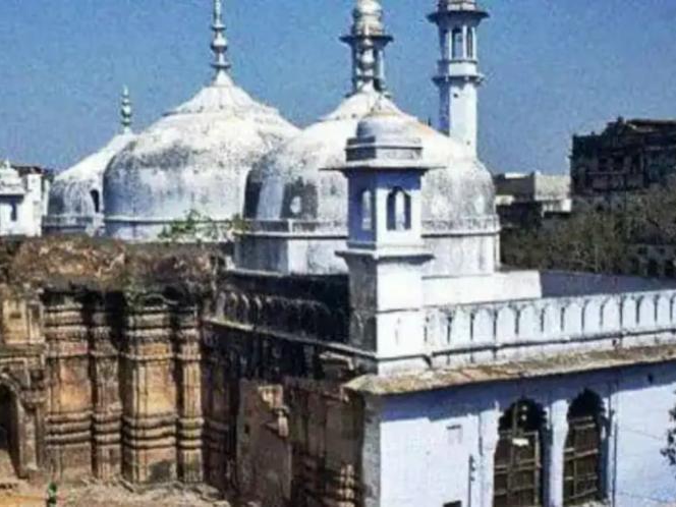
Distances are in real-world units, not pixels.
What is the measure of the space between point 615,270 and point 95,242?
2148 centimetres

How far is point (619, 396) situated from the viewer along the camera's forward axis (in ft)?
48.3

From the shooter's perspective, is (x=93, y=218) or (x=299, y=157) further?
(x=93, y=218)

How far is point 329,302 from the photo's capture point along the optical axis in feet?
45.7

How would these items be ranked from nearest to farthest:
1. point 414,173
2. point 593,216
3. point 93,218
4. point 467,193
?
point 414,173, point 467,193, point 93,218, point 593,216

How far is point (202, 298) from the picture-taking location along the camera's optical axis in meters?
17.2

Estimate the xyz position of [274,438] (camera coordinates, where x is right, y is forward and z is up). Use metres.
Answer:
(-0.86, 14.98, -2.50)

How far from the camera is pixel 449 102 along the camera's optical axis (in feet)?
81.5

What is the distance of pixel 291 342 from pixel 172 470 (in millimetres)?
3871

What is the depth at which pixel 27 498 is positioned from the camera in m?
16.4

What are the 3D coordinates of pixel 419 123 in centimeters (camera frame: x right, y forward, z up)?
(132, 1781, 209)

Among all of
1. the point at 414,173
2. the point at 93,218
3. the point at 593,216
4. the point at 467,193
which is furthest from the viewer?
the point at 593,216

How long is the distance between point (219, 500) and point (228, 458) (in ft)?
2.12

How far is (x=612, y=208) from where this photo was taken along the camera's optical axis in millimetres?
41126

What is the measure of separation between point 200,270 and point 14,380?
3.37 meters

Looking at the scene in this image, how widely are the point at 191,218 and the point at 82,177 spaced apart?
6.25m

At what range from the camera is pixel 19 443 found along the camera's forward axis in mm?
17250

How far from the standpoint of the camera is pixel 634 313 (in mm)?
15014

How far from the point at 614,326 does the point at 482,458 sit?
108 inches

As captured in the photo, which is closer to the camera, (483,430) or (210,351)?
(483,430)

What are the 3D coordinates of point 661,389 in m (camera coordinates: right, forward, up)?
(4.45, 15.20, -1.87)

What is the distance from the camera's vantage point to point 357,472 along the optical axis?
1315cm
